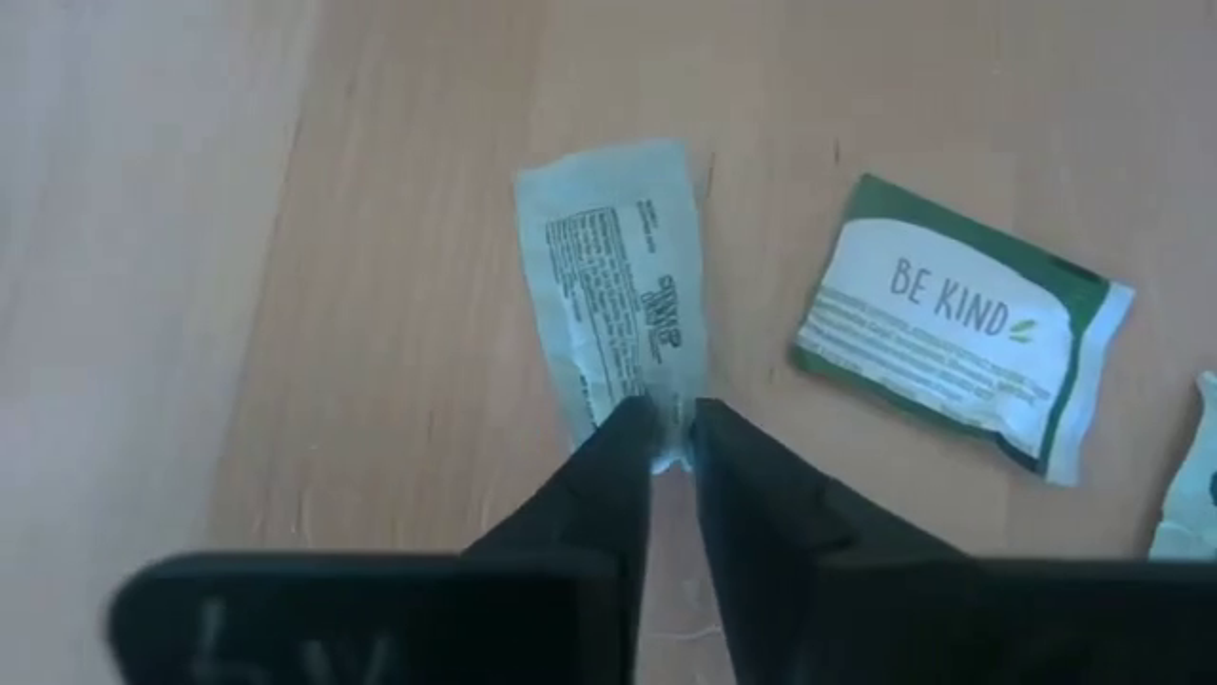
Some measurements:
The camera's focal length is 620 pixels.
Input: Reading across the image the way English is read, which one comes earlier, the green packet at 957,322 or the white packet at 605,206?
Output: The white packet
Input: Sweeping your eyes across this photo in one direction, from which side, right or left, should you start so that the green packet at 957,322 is seen before the white packet at 605,206?
Output: Right
